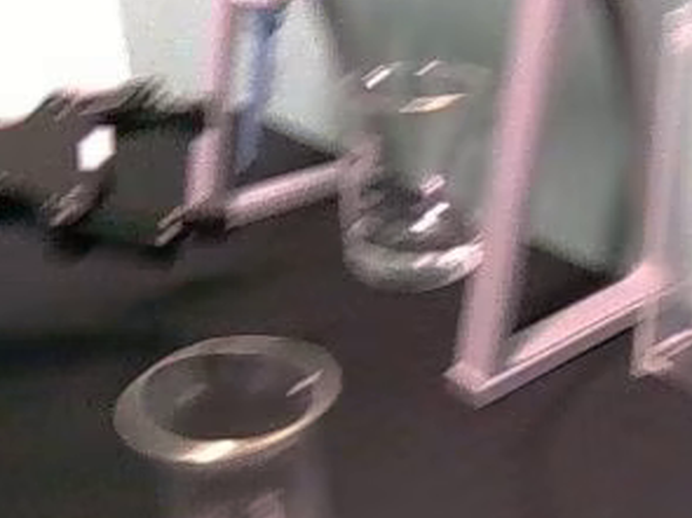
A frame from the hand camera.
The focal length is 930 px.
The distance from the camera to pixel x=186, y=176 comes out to 767 mm.
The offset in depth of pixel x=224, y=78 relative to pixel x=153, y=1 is -424 mm.
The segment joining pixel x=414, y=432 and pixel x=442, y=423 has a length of 15 mm.
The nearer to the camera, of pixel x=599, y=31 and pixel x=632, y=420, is pixel x=632, y=420.
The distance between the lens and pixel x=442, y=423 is 440 mm.
